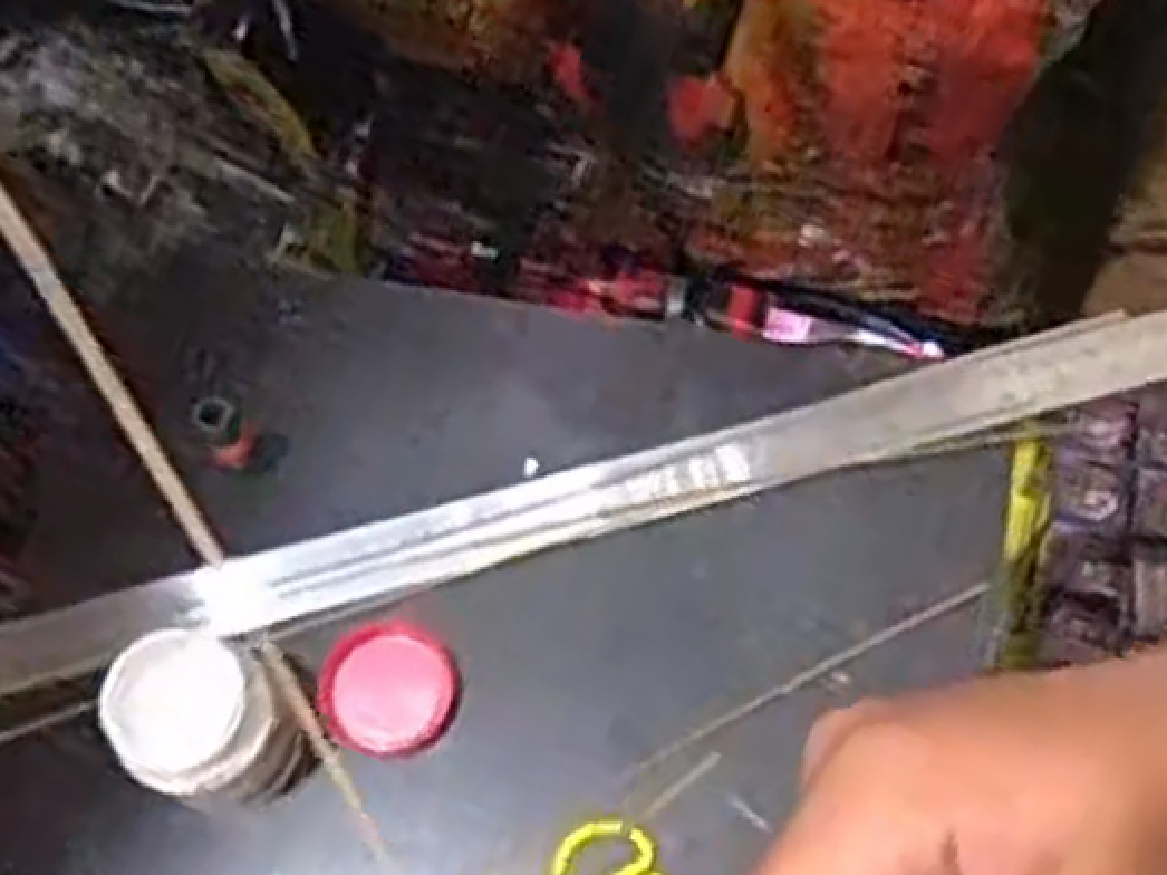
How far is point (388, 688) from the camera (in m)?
0.657
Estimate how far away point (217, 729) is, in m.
0.589
